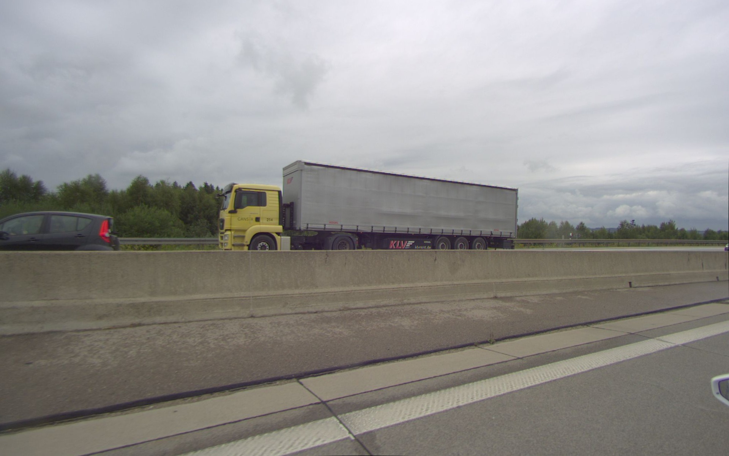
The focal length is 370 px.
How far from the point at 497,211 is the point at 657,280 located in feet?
36.5

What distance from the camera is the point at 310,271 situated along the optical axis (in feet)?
20.2

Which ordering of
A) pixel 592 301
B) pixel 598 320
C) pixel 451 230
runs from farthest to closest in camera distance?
pixel 451 230 > pixel 592 301 > pixel 598 320

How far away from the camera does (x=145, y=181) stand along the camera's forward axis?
1848 inches

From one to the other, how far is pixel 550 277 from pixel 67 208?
43.4 meters

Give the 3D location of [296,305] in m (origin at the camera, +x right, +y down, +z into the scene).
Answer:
(-1.12, 1.13, 5.88)

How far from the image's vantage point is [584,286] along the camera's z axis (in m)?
9.33

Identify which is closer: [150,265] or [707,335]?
[150,265]

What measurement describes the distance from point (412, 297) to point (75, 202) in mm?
42072

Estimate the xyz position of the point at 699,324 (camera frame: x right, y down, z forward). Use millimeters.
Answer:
(5424, 1473, 6111)

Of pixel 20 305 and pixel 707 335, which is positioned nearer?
pixel 20 305

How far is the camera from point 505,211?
2210 cm

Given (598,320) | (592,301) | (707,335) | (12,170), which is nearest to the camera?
(707,335)

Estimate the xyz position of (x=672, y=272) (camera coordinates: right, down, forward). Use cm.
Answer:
(934, 123, 1146)

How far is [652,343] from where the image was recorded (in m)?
5.06

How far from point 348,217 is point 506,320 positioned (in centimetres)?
1154

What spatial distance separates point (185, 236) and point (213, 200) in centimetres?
4727

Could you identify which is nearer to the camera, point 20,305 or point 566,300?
point 20,305

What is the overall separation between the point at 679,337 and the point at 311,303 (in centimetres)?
541

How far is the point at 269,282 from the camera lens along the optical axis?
19.1ft

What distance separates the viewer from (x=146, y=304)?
499cm

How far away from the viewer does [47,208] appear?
114ft

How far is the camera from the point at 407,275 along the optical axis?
23.0 ft
